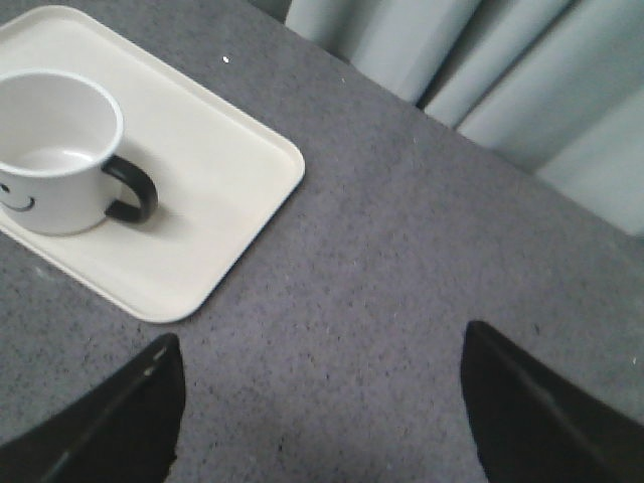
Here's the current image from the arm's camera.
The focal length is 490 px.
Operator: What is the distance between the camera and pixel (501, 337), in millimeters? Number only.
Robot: 105
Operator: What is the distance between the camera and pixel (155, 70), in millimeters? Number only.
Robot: 487
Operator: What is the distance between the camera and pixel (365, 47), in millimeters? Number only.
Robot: 566
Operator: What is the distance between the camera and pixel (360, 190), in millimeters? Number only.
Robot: 487
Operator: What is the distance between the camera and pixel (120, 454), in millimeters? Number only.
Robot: 82
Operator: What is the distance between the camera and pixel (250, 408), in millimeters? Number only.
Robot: 353
